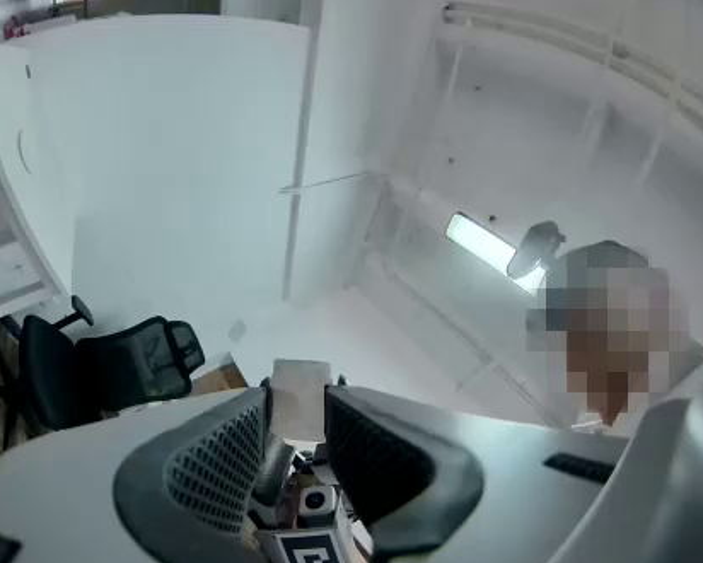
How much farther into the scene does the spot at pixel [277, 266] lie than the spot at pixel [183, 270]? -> My estimate is 67cm.
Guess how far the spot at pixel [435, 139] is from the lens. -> 209cm from the camera.
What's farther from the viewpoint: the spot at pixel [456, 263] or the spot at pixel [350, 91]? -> My answer is the spot at pixel [456, 263].
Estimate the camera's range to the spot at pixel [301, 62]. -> The camera is 117cm from the spot at pixel [301, 62].
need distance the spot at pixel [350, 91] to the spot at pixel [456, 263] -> Best guess: 169cm.
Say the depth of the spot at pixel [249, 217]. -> Close to 164cm.
